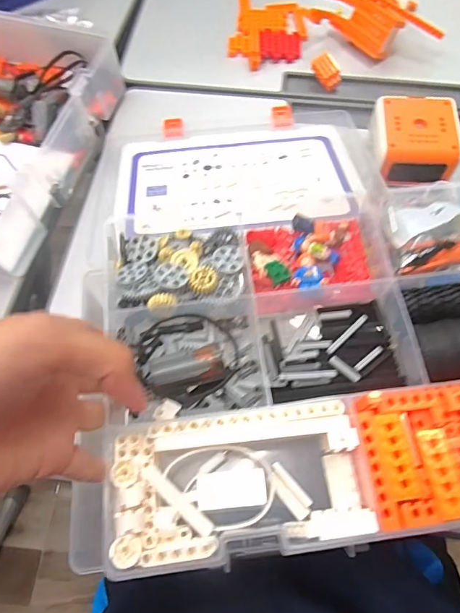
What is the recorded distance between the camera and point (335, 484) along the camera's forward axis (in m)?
0.271

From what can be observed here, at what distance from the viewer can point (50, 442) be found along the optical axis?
0.651ft

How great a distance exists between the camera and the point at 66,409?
0.211 metres

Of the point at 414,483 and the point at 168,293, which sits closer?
the point at 414,483

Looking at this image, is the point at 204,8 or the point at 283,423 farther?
the point at 204,8

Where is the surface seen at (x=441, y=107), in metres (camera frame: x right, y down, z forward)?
(0.236, -0.222, 0.478)

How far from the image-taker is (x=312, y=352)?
1.001 feet

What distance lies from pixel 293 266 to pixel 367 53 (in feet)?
1.390

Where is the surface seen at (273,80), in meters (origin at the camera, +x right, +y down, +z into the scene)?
(0.059, -0.305, 0.583)

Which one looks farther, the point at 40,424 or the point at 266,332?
the point at 266,332

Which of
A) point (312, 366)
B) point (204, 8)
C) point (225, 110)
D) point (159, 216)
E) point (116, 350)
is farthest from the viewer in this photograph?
point (204, 8)

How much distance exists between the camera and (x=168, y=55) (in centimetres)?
60.5

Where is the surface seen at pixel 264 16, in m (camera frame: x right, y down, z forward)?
(0.049, -0.416, 0.619)

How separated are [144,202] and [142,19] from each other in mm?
360

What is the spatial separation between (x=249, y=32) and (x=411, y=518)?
0.625 metres

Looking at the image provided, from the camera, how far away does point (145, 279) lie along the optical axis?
0.313m

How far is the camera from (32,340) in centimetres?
15.8

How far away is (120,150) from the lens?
527 millimetres

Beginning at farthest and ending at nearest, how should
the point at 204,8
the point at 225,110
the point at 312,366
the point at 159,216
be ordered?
the point at 204,8 → the point at 225,110 → the point at 159,216 → the point at 312,366

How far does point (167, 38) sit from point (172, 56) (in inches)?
1.50

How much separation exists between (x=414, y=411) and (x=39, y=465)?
0.212m

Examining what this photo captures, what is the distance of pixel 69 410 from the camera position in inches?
8.44

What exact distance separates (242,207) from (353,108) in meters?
0.231
